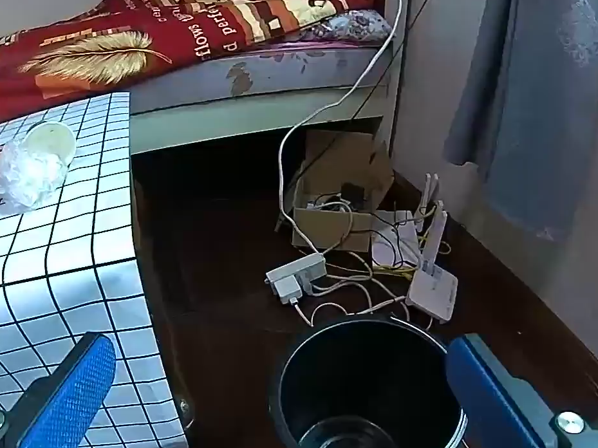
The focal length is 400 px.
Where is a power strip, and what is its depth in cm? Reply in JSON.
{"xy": [295, 274], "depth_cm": 85.0}
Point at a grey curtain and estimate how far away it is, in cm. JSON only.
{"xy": [527, 36], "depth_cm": 47.0}
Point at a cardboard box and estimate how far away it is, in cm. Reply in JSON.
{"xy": [334, 190], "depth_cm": 115.4}
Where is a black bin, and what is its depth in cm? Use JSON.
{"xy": [366, 396], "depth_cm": 57.5}
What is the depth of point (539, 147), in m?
0.50
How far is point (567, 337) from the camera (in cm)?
64.9
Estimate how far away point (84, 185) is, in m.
0.41
